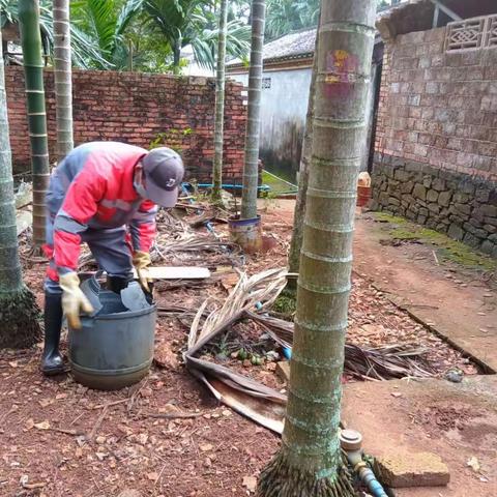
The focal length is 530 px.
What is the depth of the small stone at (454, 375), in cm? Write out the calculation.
Endpoints: (445, 375), (463, 375)
Actual span ≈ 12.2 cm
Span in pixels = 463 - 445 = 18 px
Distance = focal length · actual span / span in pixels = 530 · 12.2 / 18 = 359.2 cm
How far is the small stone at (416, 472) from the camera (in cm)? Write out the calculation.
Endpoints: (377, 471), (447, 467)
Actual span ≈ 33.7 cm
Span in pixels = √((447 - 377)² + (471 - 467)²) = 70 px
Distance = focal length · actual span / span in pixels = 530 · 33.7 / 70 = 255.2 cm
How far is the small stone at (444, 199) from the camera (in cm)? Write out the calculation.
Endpoints: (445, 190), (445, 206)
Actual span ≈ 22.0 cm
Span in pixels = 206 - 190 = 16 px
Distance = focal length · actual span / span in pixels = 530 · 22.0 / 16 = 728.8 cm
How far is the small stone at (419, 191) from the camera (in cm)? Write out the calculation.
Endpoints: (419, 183), (419, 198)
Actual span ≈ 23.5 cm
Span in pixels = 198 - 183 = 15 px
Distance = focal length · actual span / span in pixels = 530 · 23.5 / 15 = 830.3 cm
